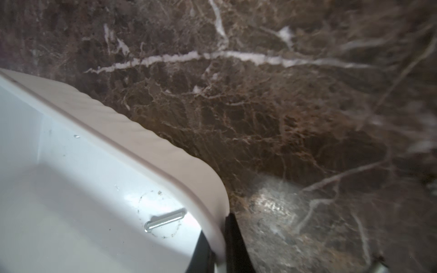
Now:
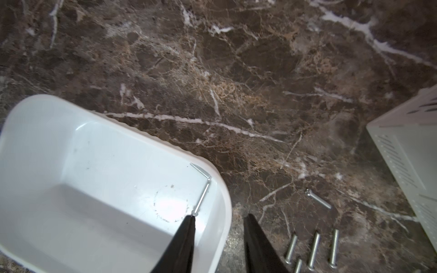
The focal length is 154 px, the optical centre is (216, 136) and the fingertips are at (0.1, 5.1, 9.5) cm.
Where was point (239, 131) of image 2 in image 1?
[263, 59]
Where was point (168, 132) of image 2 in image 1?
[159, 82]
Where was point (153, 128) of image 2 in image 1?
[142, 79]
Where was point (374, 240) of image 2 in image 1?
out of view
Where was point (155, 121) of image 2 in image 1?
[143, 69]
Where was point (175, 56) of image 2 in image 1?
out of view
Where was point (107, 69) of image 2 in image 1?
[89, 10]
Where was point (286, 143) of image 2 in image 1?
[381, 68]
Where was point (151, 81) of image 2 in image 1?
[130, 7]
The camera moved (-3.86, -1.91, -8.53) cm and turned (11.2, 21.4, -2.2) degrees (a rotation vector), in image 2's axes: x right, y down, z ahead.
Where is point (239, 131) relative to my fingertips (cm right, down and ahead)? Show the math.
Match in image 1: (263, 59)
Lens distortion: small
With the camera's turn undone = (263, 59) rotated by (-11.2, -21.4, 2.2) degrees = (205, 97)
Shift in x = 205 - 239 = -34 px
Pixels from centre = 205 - 216 = -11 px
Depth = (focal length * move right - pixels from centre * move ahead) / shift = (154 * (-3.86) - (-11) * (-8.53)) / (-34) = (-594.44 - 93.83) / (-34) = -688.27 / (-34) = 20.2 cm
Right of the camera = (x - centre x) * depth / focal length = (239 - 216) * 20.2 / 154 = 3.0 cm
Down from the camera = (y - centre y) * depth / focal length = (131 - 136) * 20.2 / 154 = -0.7 cm
From the fingertips = (right, down, depth) - fingertips = (3.0, -0.7, 20.2) - (0.1, 5.1, 9.5) = (2.9, -5.8, 10.7) cm
If I closed now, would that point be between the fingertips? no
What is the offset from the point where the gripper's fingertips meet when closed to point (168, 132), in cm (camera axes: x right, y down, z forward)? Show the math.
Match in image 1: (159, 82)
Lens distortion: small
With the camera's turn undone = (159, 82) rotated by (-11.2, -21.4, 2.2) degrees = (87, 102)
Shift in x = 87 - 168 = -81 px
Pixels from centre = 87 - 216 = -129 px
Depth = (focal length * move right - pixels from centre * move ahead) / shift = (154 * (-3.86) - (-129) * (-8.53)) / (-81) = (-594.44 - 1100.37) / (-81) = -1694.81 / (-81) = 20.9 cm
Right of the camera = (x - centre x) * depth / focal length = (168 - 216) * 20.9 / 154 = -6.5 cm
Down from the camera = (y - centre y) * depth / focal length = (132 - 136) * 20.9 / 154 = -0.5 cm
From the fingertips = (right, down, depth) - fingertips = (-6.5, -0.5, 20.9) - (0.1, 5.1, 9.5) = (-6.6, -5.6, 11.4) cm
If I closed now, would that point be between the fingertips? no
